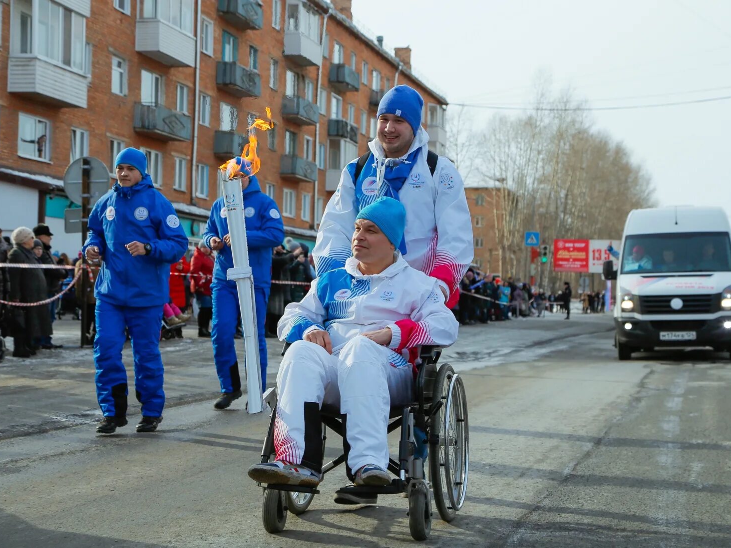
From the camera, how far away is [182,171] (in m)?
38.6

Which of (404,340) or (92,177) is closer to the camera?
(404,340)

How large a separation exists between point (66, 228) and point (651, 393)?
872cm

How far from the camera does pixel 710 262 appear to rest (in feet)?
58.4

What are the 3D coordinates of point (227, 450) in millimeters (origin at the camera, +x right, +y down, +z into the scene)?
(-948, 1217, 6906)

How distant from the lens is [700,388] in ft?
40.4

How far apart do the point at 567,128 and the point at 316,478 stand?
67.4 m

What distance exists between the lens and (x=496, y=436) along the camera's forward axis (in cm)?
782

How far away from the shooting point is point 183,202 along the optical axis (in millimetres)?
38475

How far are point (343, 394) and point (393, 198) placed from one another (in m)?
1.18

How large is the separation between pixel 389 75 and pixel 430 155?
59.3m

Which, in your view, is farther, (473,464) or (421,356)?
(473,464)

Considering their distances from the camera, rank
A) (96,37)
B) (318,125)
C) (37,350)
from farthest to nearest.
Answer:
(318,125)
(96,37)
(37,350)

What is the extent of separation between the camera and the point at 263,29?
45.8 m

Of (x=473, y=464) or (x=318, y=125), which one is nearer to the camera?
(x=473, y=464)

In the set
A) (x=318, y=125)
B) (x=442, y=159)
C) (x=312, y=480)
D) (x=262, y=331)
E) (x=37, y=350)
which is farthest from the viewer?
(x=318, y=125)

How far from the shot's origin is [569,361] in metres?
16.9

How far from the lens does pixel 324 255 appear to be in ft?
16.9

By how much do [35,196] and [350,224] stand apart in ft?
78.4

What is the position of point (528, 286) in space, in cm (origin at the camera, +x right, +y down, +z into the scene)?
(750, 59, 4622)

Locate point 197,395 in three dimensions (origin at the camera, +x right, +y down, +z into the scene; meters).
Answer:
(-1.72, 1.24, 10.24)

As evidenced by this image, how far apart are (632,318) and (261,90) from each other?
3064 centimetres

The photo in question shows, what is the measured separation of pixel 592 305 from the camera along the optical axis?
66.6 meters
